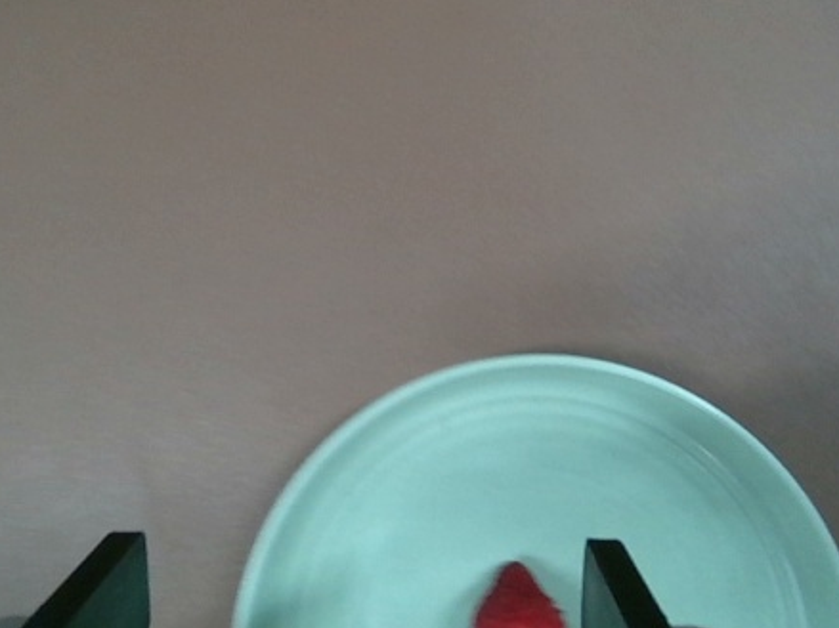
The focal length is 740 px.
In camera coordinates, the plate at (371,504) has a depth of 25.9 centimeters.
